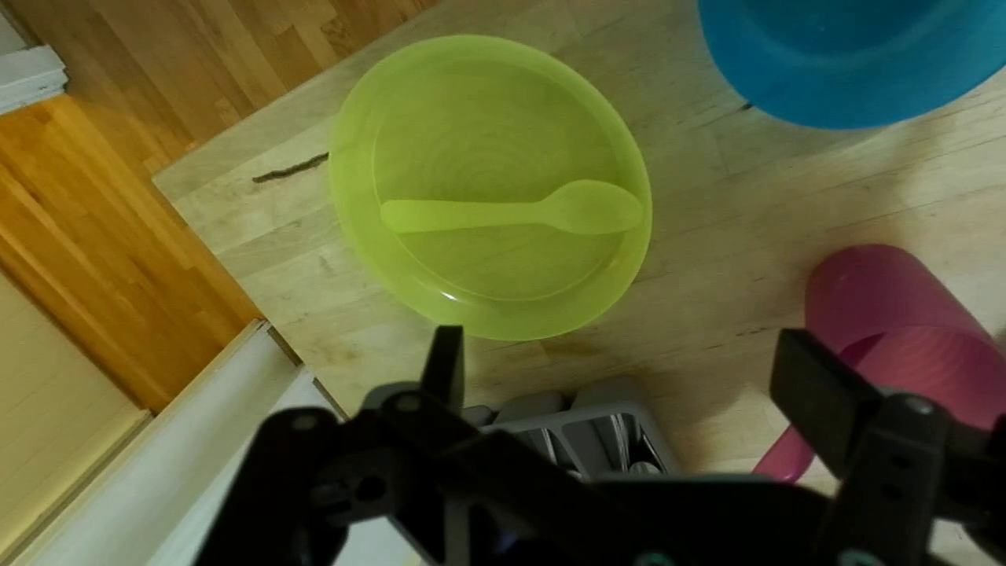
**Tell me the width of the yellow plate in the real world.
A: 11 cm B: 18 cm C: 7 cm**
B

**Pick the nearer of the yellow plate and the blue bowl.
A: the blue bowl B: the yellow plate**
A

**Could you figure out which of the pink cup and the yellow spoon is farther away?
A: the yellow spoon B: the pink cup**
A

